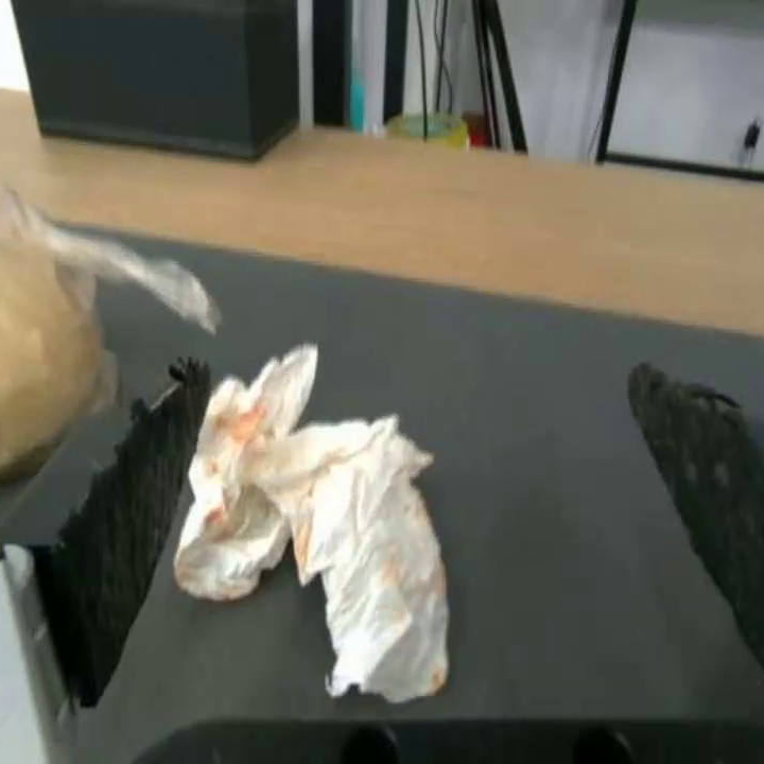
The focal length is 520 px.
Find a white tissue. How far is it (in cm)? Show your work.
Location: (328, 486)
Endpoints: (185, 524), (430, 524)
Span in pixels = 430 - 185 = 245 px
True span: about 7.0 cm
Distance = focal length * true span / span in pixels = 520 * 7.0 / 245 = 14.9 cm
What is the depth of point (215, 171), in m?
0.412
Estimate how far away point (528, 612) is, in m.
0.155
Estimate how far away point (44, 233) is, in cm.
18.2
